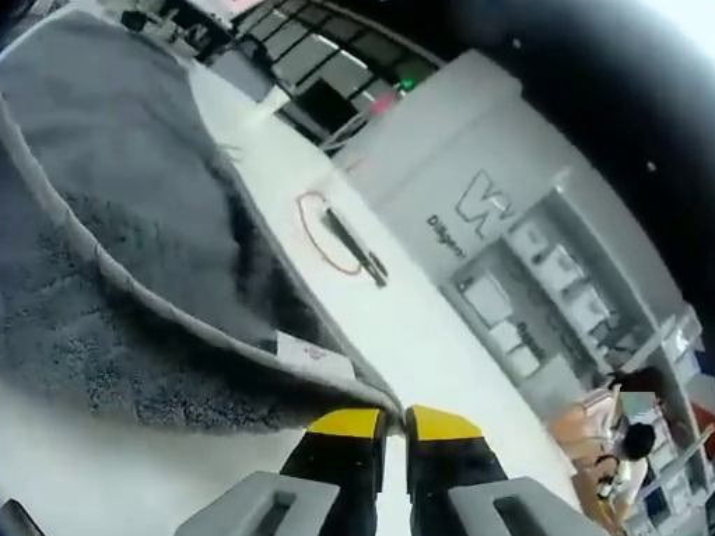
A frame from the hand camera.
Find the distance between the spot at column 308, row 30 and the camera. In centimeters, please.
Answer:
The camera is 321.2 cm from the spot at column 308, row 30.
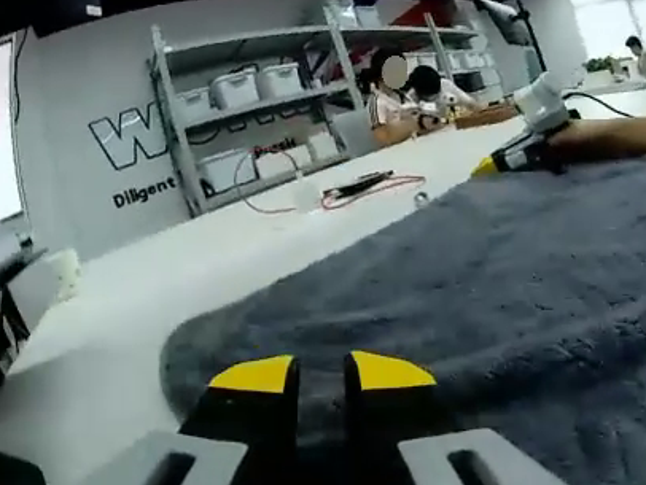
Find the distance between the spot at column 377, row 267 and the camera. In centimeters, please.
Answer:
The camera is 27.7 cm from the spot at column 377, row 267.
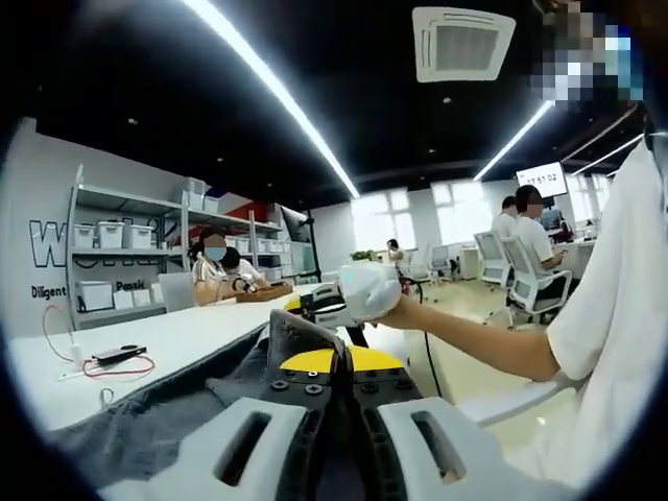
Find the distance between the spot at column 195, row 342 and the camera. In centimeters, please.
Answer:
The camera is 46.5 cm from the spot at column 195, row 342.
